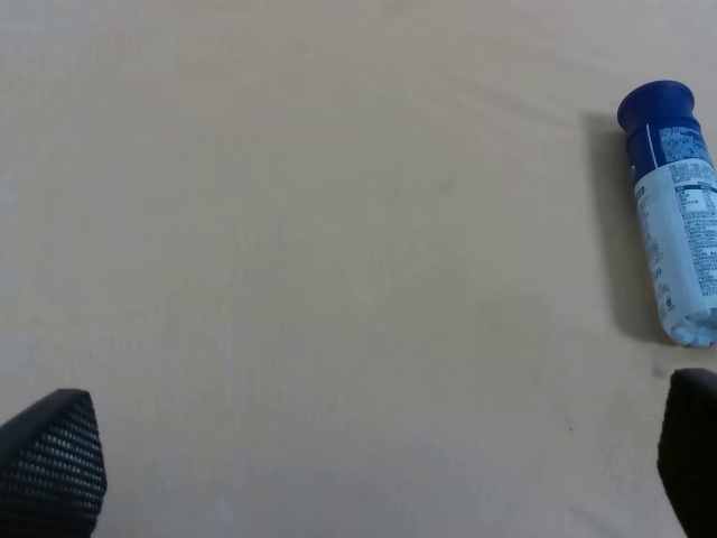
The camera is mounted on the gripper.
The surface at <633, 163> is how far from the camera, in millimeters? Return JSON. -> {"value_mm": 441}
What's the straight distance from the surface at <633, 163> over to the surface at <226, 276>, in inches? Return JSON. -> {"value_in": 11}
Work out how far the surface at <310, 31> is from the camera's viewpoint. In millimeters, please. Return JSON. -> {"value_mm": 537}
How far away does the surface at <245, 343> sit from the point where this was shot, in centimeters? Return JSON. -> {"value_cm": 39}
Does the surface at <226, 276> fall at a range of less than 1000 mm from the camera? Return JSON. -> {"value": true}
